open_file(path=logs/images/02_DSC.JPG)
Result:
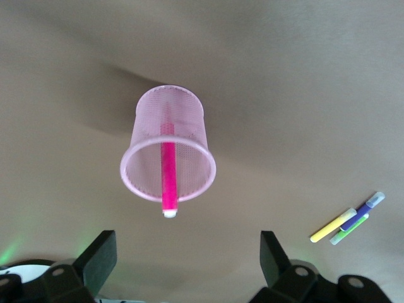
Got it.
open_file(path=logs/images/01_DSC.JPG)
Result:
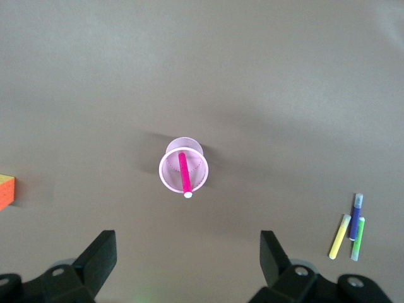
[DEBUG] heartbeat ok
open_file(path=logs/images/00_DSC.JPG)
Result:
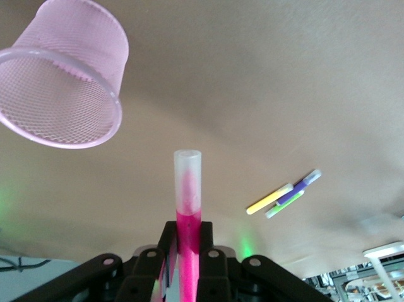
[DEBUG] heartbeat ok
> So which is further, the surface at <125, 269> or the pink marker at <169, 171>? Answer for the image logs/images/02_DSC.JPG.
The surface at <125, 269> is further.
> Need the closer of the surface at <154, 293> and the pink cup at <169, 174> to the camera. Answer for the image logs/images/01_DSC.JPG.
The pink cup at <169, 174>.
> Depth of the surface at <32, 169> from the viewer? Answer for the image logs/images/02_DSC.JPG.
Approximately 0.344m.
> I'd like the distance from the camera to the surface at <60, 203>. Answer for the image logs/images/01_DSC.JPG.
I'd say 0.556m.
